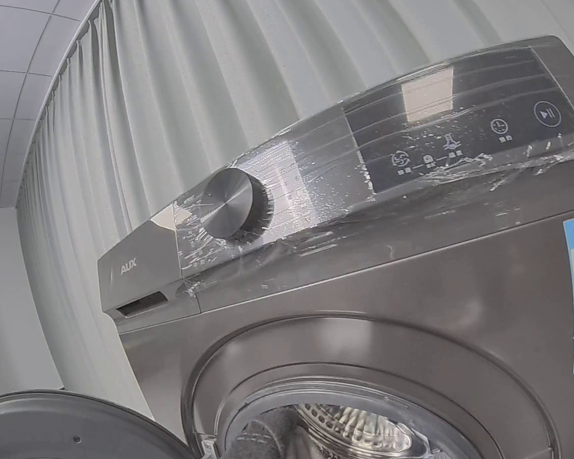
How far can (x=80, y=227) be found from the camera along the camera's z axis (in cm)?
145.4

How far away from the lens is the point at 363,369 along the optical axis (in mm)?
191

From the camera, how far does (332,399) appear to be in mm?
196

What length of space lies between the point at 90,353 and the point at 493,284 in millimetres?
2447

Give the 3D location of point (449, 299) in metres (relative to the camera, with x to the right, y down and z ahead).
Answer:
(0.110, 0.043, 0.157)

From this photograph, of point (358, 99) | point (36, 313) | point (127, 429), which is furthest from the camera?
point (36, 313)

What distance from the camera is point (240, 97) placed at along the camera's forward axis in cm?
84.1

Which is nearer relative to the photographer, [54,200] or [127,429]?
[127,429]

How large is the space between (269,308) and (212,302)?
6.3 cm

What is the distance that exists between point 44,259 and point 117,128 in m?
2.117

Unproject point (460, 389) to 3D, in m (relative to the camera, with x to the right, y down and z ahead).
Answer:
(0.136, 0.114, 0.155)

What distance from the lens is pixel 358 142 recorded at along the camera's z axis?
18.1 cm

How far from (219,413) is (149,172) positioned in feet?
3.388

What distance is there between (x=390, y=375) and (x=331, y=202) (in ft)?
0.472

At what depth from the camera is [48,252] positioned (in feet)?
6.490

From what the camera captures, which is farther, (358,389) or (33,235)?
(33,235)

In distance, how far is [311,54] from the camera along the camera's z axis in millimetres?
695

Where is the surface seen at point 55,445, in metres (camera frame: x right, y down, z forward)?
(-0.278, 0.240, 0.170)

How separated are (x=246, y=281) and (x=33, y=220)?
3.545m

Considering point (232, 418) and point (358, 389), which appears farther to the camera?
point (232, 418)

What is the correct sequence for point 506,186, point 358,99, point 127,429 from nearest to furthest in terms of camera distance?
point 506,186 → point 358,99 → point 127,429

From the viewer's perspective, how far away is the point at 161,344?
0.939ft

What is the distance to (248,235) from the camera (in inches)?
8.33
